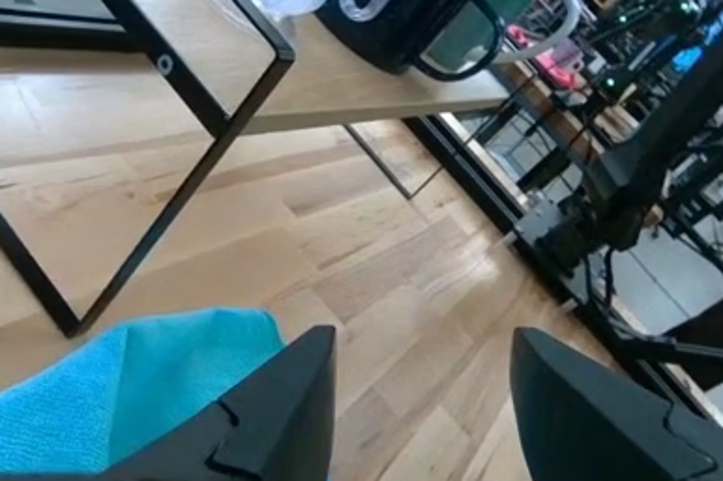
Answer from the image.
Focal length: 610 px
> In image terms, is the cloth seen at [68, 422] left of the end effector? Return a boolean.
true
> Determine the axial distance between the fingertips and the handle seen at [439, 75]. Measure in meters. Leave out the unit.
0.320
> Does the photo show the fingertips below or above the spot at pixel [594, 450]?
above
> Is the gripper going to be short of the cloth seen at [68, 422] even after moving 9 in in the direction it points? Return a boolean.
false
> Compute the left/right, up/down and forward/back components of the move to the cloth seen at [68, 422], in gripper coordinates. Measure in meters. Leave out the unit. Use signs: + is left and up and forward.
[0.129, -0.084, 0.097]
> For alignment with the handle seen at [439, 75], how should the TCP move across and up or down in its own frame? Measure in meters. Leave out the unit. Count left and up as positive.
[-0.029, 0.028]
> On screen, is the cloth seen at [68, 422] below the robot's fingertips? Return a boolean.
true
